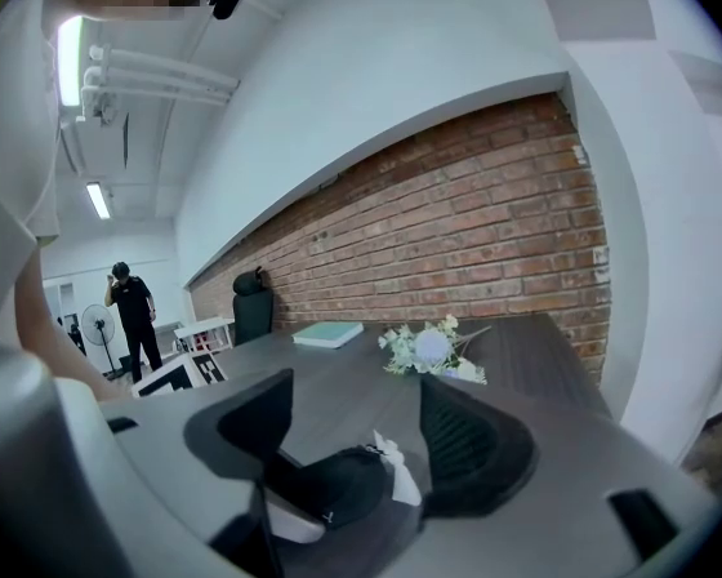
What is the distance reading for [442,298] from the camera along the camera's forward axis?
26.31 inches

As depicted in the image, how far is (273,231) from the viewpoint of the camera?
114.9 cm

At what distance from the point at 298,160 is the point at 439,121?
600 millimetres

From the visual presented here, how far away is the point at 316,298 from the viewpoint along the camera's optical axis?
103.5 centimetres

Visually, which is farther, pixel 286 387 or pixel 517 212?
pixel 517 212

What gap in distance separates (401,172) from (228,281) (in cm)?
191.8

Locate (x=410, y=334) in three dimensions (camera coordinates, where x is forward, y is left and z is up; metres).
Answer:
(0.439, -0.115, -0.106)

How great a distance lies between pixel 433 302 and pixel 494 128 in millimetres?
638

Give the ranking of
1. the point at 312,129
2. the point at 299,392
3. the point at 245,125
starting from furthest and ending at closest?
the point at 245,125
the point at 312,129
the point at 299,392

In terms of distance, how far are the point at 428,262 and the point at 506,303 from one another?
0.297 meters

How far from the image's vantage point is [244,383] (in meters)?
0.068

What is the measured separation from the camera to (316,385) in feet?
1.431

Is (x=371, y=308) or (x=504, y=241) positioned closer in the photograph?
(x=504, y=241)

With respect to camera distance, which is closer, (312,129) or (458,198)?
(458,198)

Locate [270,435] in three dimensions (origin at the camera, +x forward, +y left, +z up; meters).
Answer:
(0.068, 0.038, -0.063)

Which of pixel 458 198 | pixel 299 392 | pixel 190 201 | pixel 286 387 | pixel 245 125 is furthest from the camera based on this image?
pixel 190 201

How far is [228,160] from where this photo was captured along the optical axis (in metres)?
1.149

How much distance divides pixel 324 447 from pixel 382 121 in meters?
0.839

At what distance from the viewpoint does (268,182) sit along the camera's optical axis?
0.891m

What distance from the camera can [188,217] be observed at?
83.86 inches

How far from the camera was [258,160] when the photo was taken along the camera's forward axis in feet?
3.015

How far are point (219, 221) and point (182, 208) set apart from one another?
2216 mm

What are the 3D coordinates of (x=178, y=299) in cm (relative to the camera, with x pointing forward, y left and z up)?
(323.1, 390.4, -29.7)
